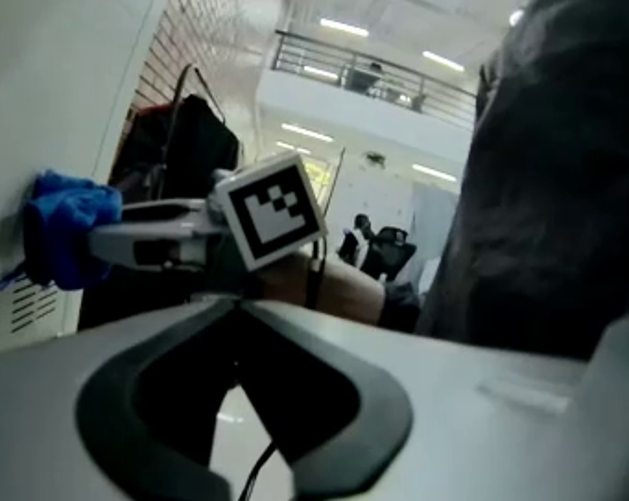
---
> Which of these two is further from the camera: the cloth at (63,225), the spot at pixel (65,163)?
spot at pixel (65,163)
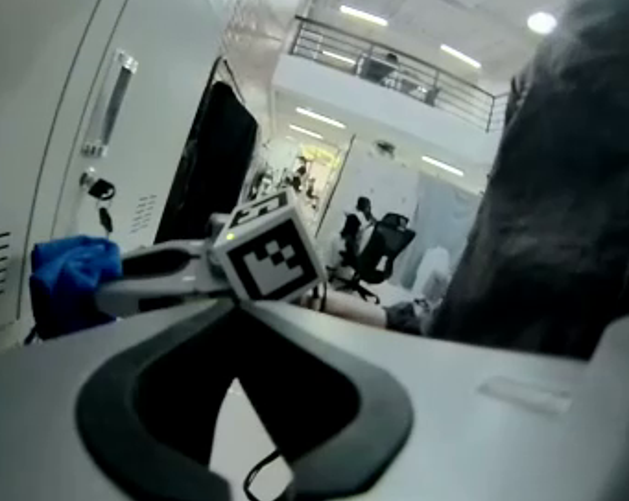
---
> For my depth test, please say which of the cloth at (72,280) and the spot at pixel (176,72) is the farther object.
spot at pixel (176,72)
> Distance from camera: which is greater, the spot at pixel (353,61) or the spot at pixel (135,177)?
spot at pixel (353,61)
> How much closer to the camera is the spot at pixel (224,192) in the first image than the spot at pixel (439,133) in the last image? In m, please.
4.207
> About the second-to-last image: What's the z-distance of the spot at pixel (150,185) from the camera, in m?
0.676
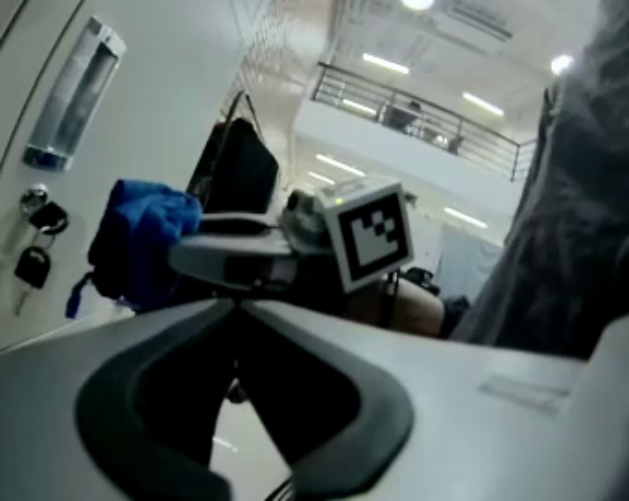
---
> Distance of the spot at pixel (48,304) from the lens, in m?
0.186
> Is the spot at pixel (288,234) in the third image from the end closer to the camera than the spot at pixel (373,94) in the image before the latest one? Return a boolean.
true
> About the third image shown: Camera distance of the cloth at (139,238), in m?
0.159
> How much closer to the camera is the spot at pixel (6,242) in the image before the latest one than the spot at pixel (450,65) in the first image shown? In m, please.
4.691
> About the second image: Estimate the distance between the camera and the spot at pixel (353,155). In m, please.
3.846
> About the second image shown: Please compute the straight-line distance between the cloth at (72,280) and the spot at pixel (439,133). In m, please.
5.150
